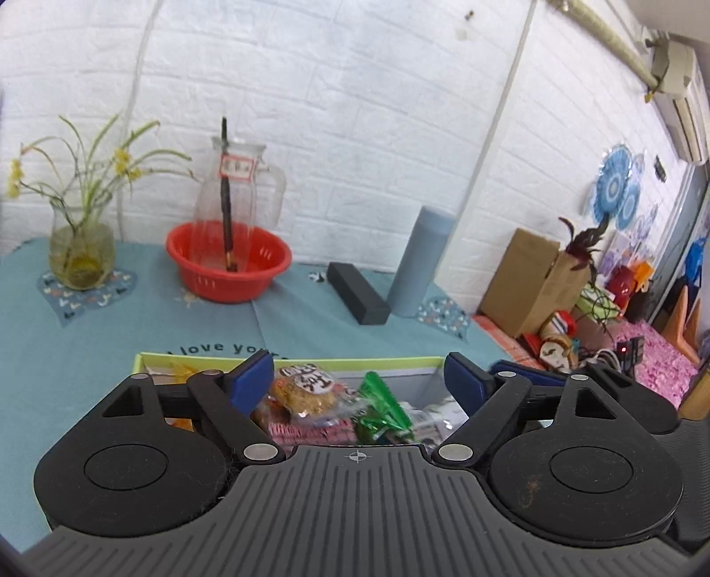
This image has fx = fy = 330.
Query: From the surface at 227,269, how far is the black case located at 358,298? Answer in m.
Result: 0.206 m.
Query: Distance of the green foil packet located at 383,406 from the lens? Answer in m.
Result: 0.218 m.
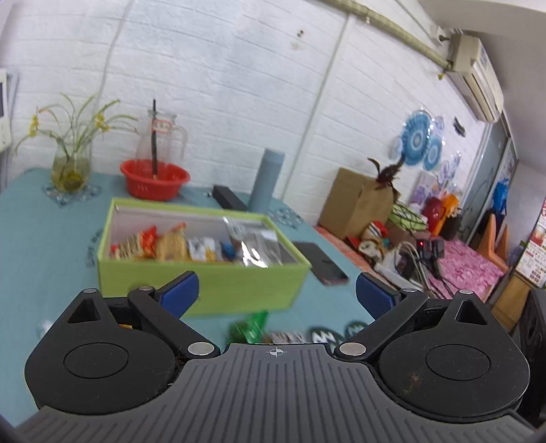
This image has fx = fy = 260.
Query: From the black case located at 228,197, how far is the grey bottle located at 265,181? Answer in m.
Result: 0.111 m.
Query: Distance of the phone located at 322,262 from the lens? Answer in m.
Result: 0.570 m.
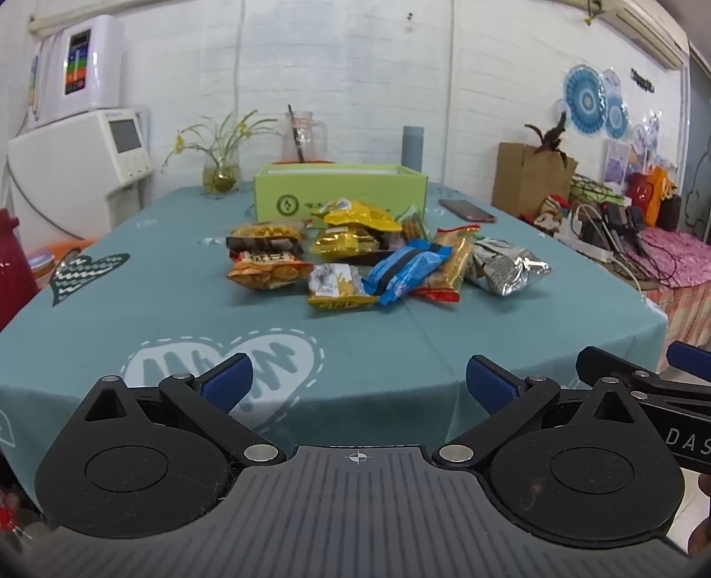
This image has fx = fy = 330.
Query: From the grey flask located at 412,145, how far is the surface at 243,329? Answer in m.
Result: 0.745 m.
Query: Distance of the orange chip bag located at 267,271 from the lens? Answer in m.
Result: 0.311 m.
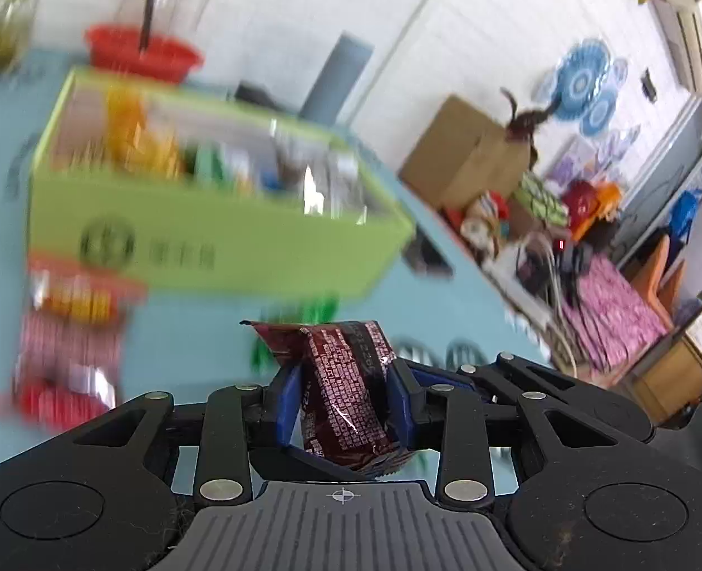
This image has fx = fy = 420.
Query: From the grey cylinder located at 337,79, how far is the green snack box located at 206,224? Answer in m.
Result: 0.453 m.
Query: Distance of the surface at 588,18 from the lens? Answer in m.
Result: 0.869 m.
